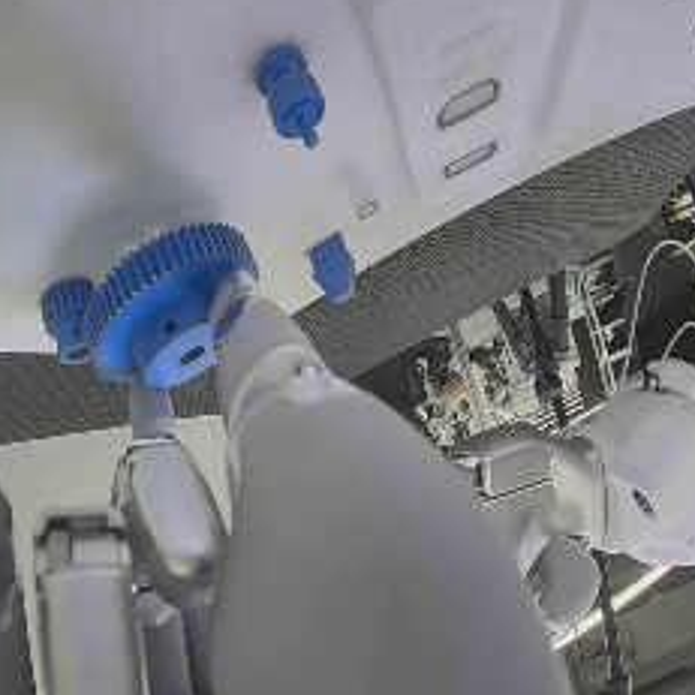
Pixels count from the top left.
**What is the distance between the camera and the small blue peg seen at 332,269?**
0.204 metres

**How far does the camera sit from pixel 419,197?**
0.196 metres

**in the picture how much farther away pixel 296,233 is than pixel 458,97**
0.053 metres

